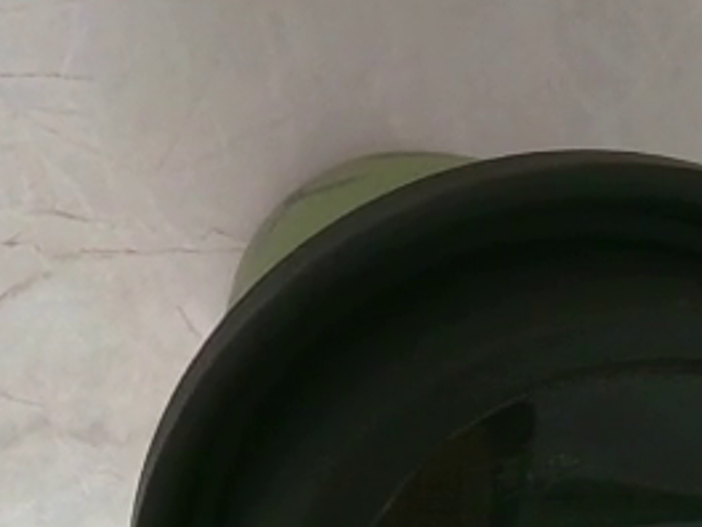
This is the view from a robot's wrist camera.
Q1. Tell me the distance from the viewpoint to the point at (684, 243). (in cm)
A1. 9.7 centimetres or so.

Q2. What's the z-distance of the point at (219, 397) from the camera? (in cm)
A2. Maybe 9.3 centimetres.

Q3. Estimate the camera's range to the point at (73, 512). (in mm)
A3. That's 207 millimetres.

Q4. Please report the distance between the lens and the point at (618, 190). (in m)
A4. Roughly 0.093 metres from the viewpoint.

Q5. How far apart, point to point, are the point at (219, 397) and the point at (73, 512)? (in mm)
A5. The distance is about 128 millimetres.

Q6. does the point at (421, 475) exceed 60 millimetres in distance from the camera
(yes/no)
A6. yes

